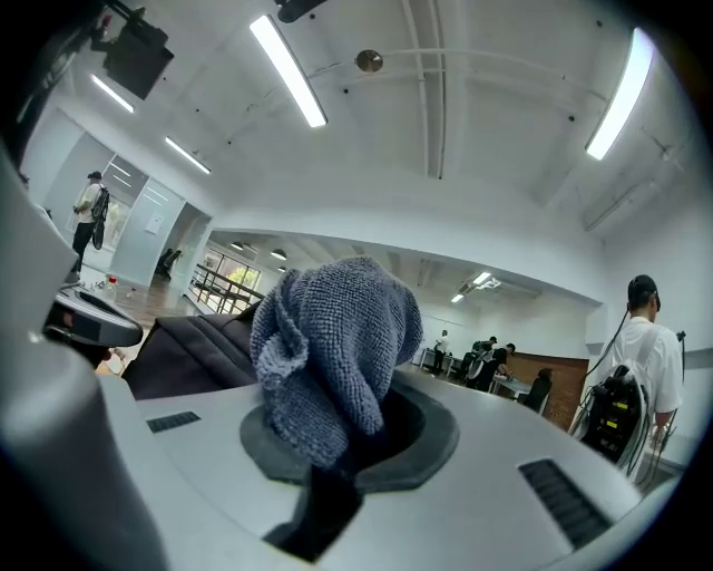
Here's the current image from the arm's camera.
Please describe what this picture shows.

The picture shows a fisheye view of a bright, white-walled indoor workspace, with a bunched blue-grey cloth in the foreground and several people standing or working in the background.

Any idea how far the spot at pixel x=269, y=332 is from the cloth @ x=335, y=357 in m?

0.03 meters.

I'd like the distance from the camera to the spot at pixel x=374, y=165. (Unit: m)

2.51 meters.

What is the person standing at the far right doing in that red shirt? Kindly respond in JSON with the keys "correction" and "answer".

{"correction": "The person at the far right is wearing a white shirt, not a red one.", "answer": "The person is standing turned away from the camera, with equipment worn on the back."}

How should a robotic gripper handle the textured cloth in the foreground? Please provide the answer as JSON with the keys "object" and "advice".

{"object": "textured cloth", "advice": "Pinch a raised fold of the fabric, close the gripper securely, and lift slowly so that the cloth does not slip or snag."}

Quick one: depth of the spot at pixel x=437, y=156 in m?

1.84 meters.

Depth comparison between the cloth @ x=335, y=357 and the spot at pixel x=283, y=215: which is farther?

The spot at pixel x=283, y=215.

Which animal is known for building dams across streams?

The beaver.

